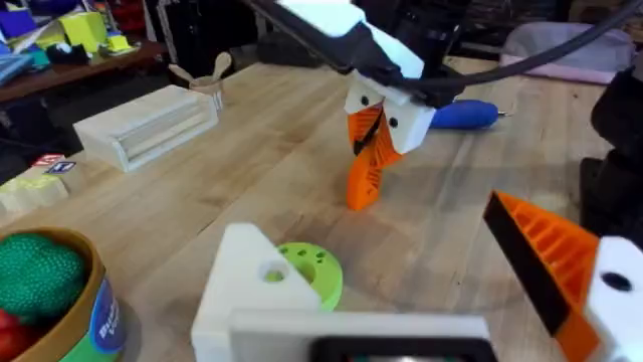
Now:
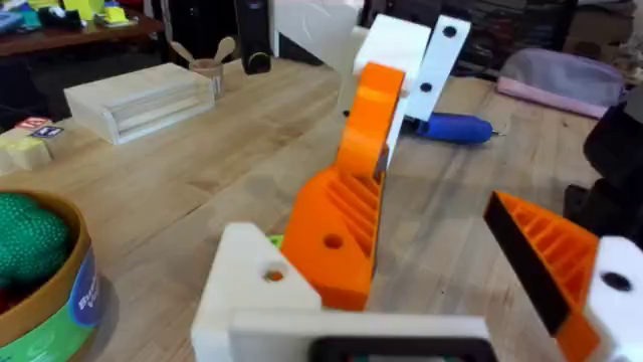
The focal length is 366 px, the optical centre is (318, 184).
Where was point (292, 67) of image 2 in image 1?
[291, 73]
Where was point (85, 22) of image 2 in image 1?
[91, 54]
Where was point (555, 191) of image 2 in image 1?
[569, 166]
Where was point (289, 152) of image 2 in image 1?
[295, 158]
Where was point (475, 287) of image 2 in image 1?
[492, 274]
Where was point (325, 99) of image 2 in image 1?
[326, 100]
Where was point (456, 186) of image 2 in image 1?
[466, 173]
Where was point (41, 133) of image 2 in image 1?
[56, 169]
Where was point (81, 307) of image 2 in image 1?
[103, 335]
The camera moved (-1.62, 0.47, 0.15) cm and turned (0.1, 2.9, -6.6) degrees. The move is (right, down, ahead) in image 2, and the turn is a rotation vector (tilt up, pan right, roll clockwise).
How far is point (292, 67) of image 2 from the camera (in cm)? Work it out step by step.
Match in image 1: (291, 73)
Lens distortion: small
With the camera's turn undone = (291, 73) rotated by (-0.1, -2.9, 6.6) degrees = (285, 70)
Shift in x = 285 - 292 = -7 px, too small to triangulate
Depth by eye: about 86.6 cm
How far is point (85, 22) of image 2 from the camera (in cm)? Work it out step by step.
Match in image 1: (91, 54)
Lens distortion: small
With the camera's turn undone = (91, 54) rotated by (-0.1, -2.9, 6.6) degrees = (82, 23)
Shift in x = 82 - 85 = -3 px, too small to triangulate
Depth by eye: about 141.7 cm
